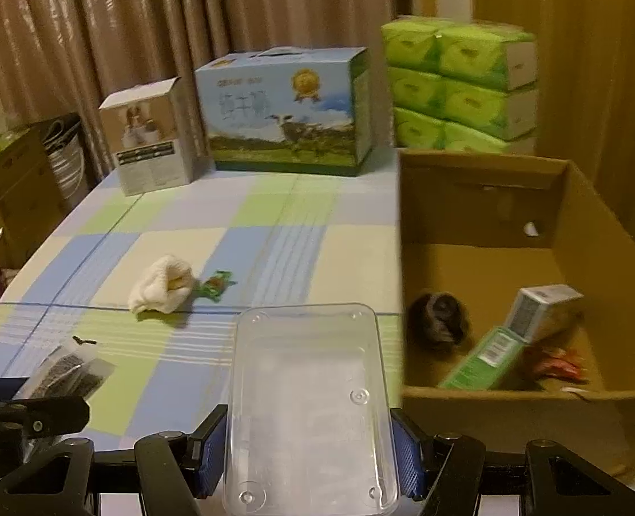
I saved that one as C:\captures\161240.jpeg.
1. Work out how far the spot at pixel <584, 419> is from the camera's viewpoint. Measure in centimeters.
approx. 20.7 cm
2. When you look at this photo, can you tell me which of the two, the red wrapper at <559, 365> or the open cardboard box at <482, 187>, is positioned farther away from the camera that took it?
the open cardboard box
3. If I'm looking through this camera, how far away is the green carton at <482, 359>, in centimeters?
approx. 32.0 cm
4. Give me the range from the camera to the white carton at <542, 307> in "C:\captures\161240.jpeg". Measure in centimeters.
approx. 31.4 cm
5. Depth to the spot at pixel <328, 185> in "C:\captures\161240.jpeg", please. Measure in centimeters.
approx. 70.7 cm
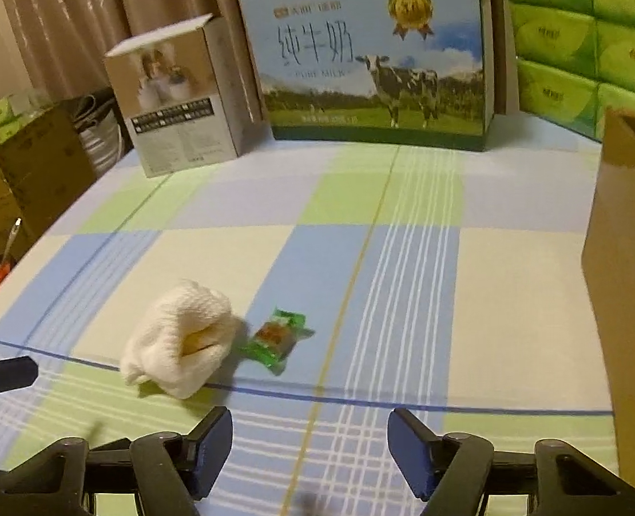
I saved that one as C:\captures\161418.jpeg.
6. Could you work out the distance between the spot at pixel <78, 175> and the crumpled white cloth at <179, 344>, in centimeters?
approx. 126.4 cm
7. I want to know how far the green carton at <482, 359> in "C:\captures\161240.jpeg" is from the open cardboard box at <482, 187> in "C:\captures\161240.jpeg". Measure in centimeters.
approx. 24.5 cm
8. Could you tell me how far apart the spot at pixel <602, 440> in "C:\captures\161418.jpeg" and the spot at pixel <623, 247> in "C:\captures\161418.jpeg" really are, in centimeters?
approx. 11.0 cm
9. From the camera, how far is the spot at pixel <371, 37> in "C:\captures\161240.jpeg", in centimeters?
approx. 143.6 cm
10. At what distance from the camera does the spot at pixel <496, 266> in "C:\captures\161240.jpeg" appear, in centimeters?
approx. 50.5 cm
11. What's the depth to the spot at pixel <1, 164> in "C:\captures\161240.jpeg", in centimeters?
approx. 108.8 cm
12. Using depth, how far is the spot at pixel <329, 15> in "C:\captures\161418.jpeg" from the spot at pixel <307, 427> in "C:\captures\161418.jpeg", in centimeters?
approx. 42.0 cm
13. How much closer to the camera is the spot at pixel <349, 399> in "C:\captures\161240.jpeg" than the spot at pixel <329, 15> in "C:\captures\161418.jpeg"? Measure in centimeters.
29.9 cm
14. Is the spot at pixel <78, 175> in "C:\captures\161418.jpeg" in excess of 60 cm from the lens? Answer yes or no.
yes
